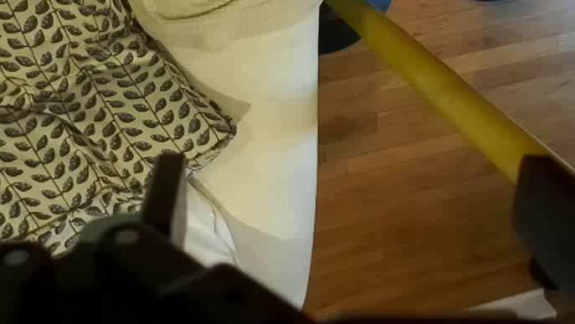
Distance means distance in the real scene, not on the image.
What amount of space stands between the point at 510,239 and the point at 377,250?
0.52 m

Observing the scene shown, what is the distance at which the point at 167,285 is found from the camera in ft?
0.32

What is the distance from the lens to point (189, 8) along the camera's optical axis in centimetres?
67.3

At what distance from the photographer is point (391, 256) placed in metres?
2.06

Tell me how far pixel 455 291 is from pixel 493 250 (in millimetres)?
204

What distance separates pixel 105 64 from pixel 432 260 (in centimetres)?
164.9

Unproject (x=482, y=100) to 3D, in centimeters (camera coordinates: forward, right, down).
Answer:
(93.7, 28.7, -9.2)

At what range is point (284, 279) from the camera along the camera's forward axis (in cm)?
95.1

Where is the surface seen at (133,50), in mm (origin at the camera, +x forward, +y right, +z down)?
(724, -187, -135)

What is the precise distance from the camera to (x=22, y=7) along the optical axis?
26.34 inches

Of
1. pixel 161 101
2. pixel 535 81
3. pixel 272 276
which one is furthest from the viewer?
pixel 535 81

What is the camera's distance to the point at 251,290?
0.10m

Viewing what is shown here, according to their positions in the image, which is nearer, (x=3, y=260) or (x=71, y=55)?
(x=3, y=260)

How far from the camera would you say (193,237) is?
2.616 feet

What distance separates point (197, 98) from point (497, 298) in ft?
6.51

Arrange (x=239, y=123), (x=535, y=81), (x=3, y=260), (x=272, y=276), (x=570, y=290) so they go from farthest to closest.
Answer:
(x=535, y=81), (x=272, y=276), (x=239, y=123), (x=570, y=290), (x=3, y=260)

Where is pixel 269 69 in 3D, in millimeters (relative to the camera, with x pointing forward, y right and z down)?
(723, -21, -109)

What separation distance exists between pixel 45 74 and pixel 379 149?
1.21m

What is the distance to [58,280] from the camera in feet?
0.36

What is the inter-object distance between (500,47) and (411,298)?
0.96 meters

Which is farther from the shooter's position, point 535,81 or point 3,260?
point 535,81

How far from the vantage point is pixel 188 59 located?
2.352 feet

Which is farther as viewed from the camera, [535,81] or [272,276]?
[535,81]
